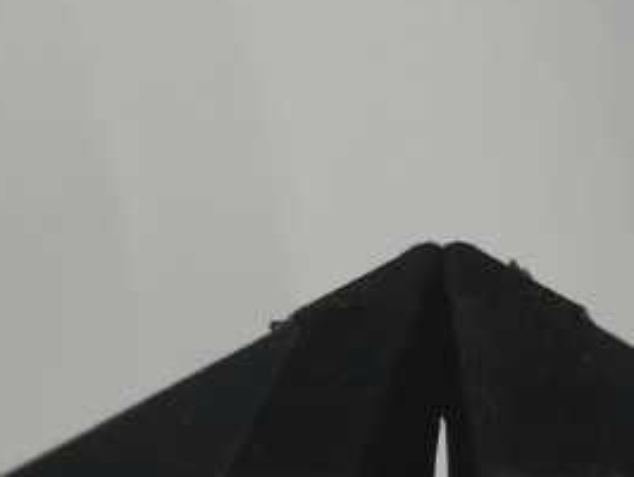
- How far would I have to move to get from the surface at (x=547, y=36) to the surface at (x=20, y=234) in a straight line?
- roughly 128 mm
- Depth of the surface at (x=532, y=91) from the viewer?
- roughly 355 mm
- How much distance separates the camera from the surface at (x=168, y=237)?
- roughly 345 mm
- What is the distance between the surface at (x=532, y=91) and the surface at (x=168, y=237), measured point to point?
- roughly 89 mm
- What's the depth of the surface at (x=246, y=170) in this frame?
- roughly 350 mm
